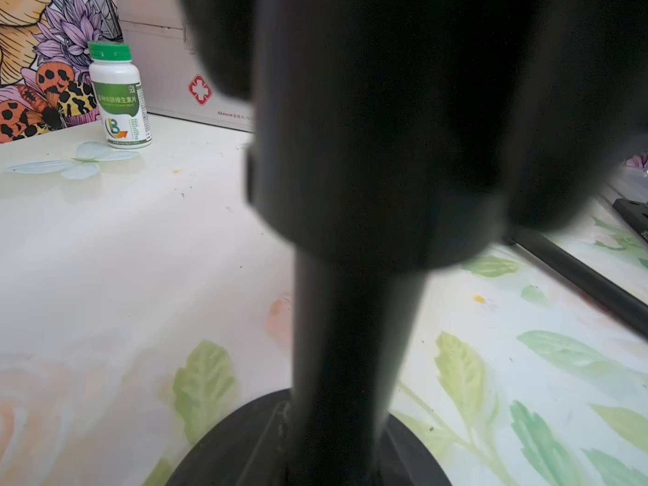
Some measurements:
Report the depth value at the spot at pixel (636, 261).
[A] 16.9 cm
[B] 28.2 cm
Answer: [B] 28.2 cm
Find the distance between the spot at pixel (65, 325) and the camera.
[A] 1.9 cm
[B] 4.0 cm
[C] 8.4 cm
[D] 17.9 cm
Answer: [D] 17.9 cm
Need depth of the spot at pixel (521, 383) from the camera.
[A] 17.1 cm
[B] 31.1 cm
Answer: [A] 17.1 cm
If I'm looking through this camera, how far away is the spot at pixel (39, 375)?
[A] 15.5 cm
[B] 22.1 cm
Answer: [A] 15.5 cm
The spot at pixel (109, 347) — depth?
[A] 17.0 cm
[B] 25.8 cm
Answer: [A] 17.0 cm
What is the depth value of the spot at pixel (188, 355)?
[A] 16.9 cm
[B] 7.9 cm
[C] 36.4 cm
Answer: [A] 16.9 cm
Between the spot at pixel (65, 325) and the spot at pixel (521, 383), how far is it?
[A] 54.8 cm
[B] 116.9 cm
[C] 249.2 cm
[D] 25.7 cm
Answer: [D] 25.7 cm
